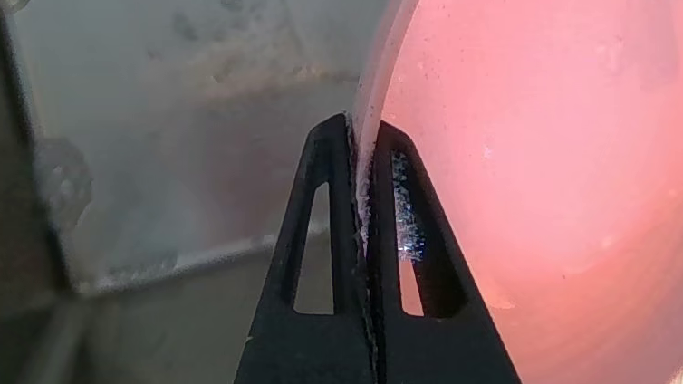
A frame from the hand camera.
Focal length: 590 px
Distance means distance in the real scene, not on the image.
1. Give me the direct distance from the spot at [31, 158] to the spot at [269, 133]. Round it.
Approximately 7 in.
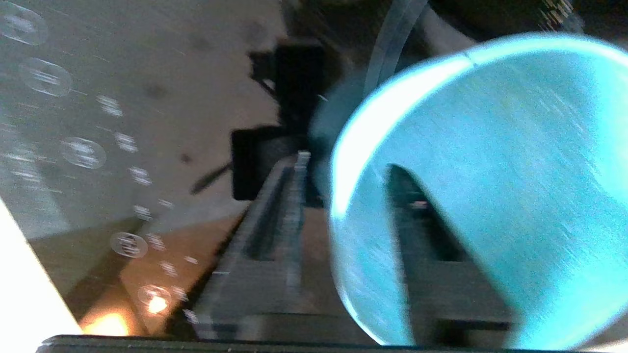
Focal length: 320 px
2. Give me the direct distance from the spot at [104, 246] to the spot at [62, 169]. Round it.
Approximately 2 in.
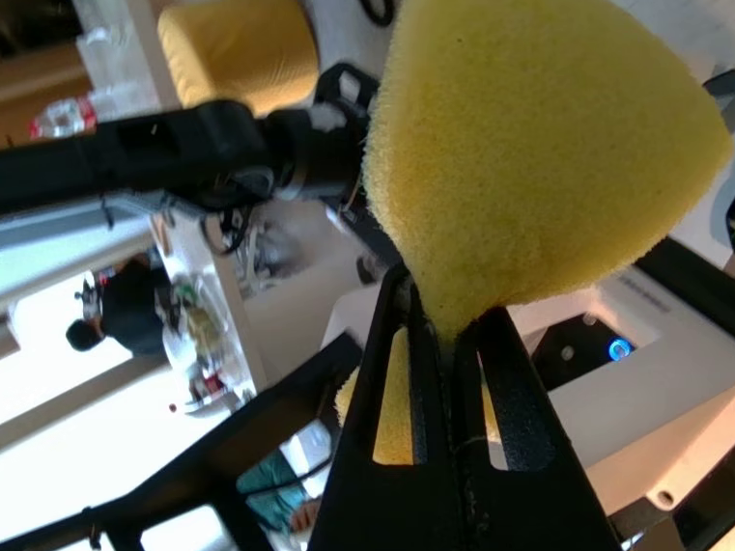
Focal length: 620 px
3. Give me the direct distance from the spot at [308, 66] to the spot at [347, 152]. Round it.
Approximately 73 in.
